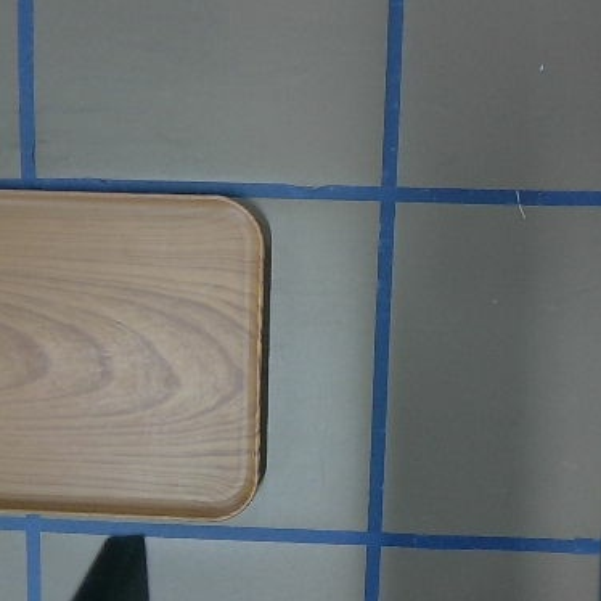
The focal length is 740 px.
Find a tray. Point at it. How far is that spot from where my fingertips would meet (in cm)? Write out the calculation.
Where the fingertips would meet: pixel (368, 550), depth ≈ 16.0 cm
Tray: pixel (29, 352), depth ≈ 51.5 cm
Ahead = object depth - fingertip depth = 51.5 - 16.0 = 35.5 cm
Right of the fingertips ≈ -20.9 cm
Down from the fingertips ≈ -0.8 cm
Distance = √(ahead² + right² + down²) = √(35.5² + (-20.9)² + (-0.8)²) = 41.2 cm
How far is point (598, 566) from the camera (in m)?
0.520
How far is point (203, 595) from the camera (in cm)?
53.2
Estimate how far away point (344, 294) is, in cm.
50.5
